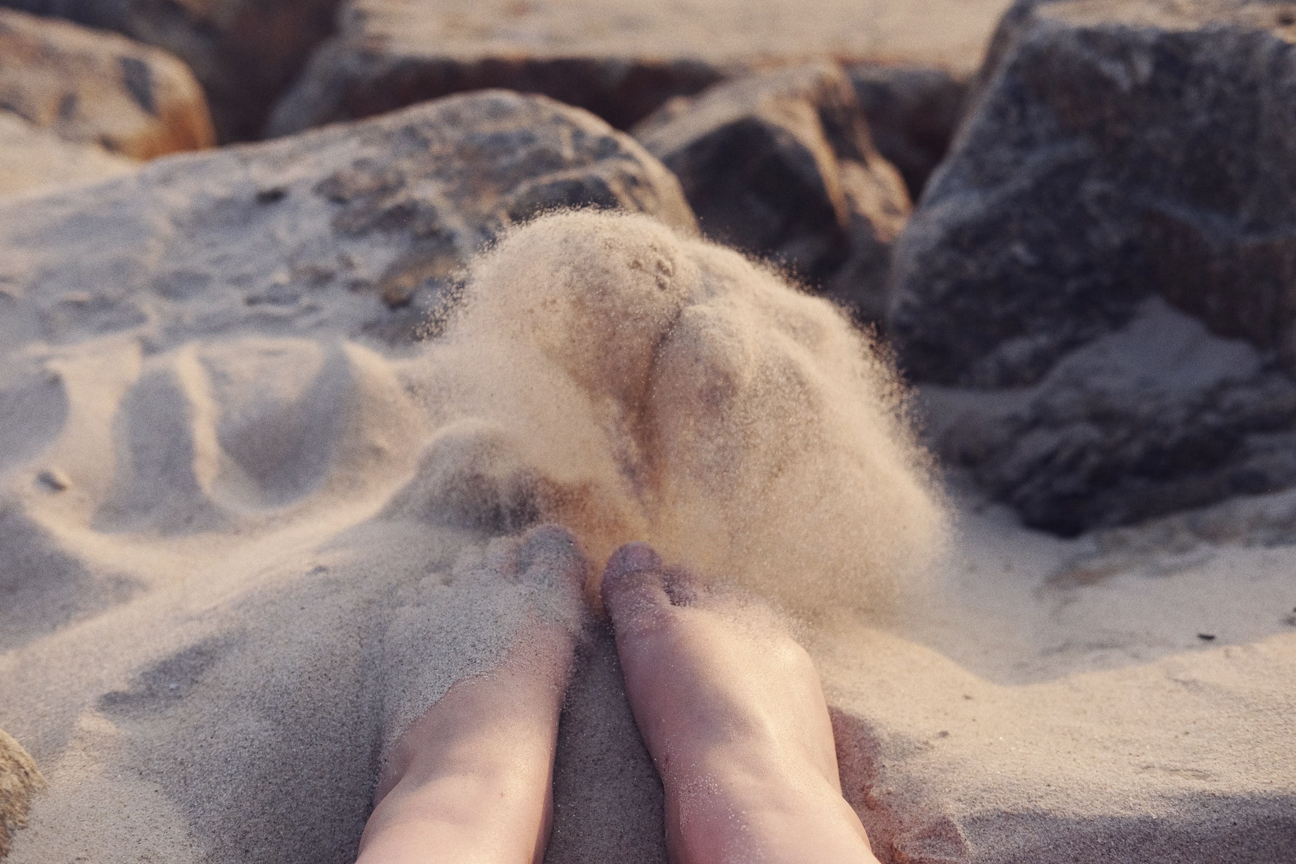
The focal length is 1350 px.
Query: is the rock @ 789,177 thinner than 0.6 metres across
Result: Yes
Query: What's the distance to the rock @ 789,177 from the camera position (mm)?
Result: 1799 millimetres
